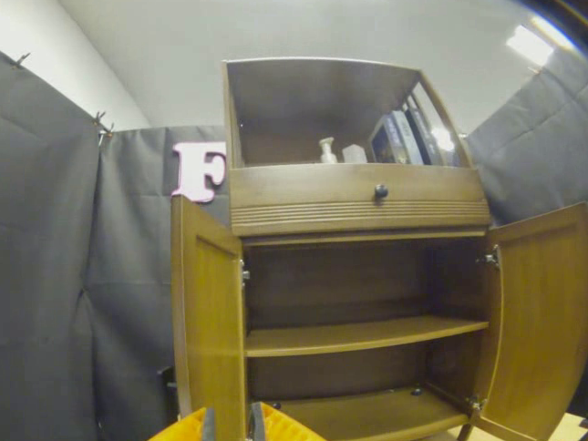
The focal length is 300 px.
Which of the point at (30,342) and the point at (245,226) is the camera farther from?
the point at (30,342)
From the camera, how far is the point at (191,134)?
approximately 45.4 cm
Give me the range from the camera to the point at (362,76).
approximately 28.7 cm
